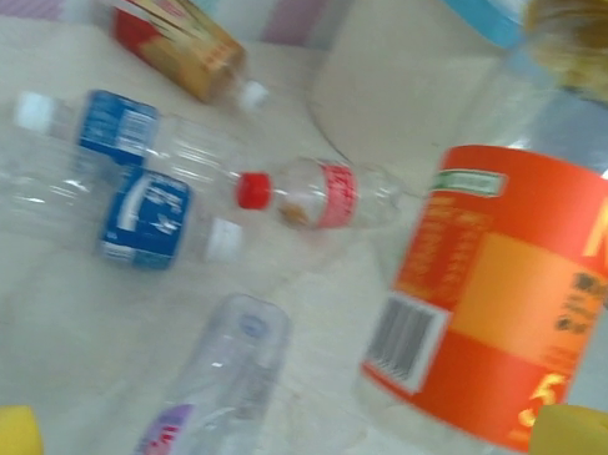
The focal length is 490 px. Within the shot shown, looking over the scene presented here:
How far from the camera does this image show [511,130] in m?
0.143

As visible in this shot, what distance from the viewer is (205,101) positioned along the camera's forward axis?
0.490 m

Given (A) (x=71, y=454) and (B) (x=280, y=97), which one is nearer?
(A) (x=71, y=454)

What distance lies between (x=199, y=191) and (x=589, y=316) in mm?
266

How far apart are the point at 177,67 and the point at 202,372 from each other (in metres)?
0.313

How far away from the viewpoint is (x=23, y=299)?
280mm

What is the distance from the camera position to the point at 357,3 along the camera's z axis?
544 mm

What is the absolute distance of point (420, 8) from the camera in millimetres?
470

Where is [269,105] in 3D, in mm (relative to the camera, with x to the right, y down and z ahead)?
(-40, -137, 557)

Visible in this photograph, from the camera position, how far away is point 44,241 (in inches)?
12.33

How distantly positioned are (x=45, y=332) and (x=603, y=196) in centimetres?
27.9

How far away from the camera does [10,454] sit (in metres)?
0.080

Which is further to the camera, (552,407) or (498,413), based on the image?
(498,413)

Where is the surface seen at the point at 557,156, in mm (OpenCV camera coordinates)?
(68, -19, 135)

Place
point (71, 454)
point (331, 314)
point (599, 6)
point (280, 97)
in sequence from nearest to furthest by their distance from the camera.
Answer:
point (599, 6), point (71, 454), point (331, 314), point (280, 97)

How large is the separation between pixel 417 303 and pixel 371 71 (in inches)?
16.74

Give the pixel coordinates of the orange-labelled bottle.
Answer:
(501, 308)

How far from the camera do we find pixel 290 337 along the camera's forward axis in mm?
358
